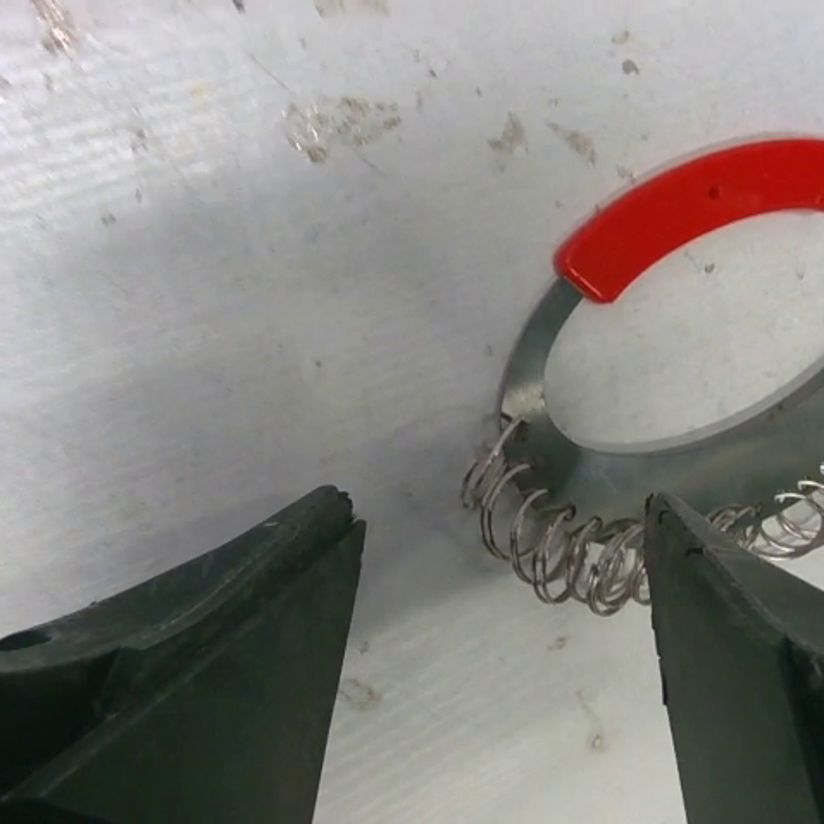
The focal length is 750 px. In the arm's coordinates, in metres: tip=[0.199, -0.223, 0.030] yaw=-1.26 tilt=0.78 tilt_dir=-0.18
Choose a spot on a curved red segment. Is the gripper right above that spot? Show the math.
Curved red segment: at (771, 176)
Spot straight below the gripper: (459, 475)
Gap right in the image ≈ 0.079 m
Gap up in the image ≈ 0.068 m
Image right, in the arm's axes = (cos(yaw), sin(yaw)) = (cos(-1.26), sin(-1.26)) = (0.306, -0.952)
Image up, in the arm's axes = (-sin(yaw), cos(yaw)) = (0.952, 0.306)
Move = gap right × image right + gap up × image up = 0.079 × (0.306, -0.952) + 0.068 × (0.952, 0.306) = (0.089, -0.054) m
Goal = tip + move = (0.199, -0.223) + (0.089, -0.054) = (0.288, -0.277) m
Length of the move = √(0.089² + (-0.054)²) = 0.104 m
Lined up (within 0.02 m)? 0.104 ≥ 0.02, so no
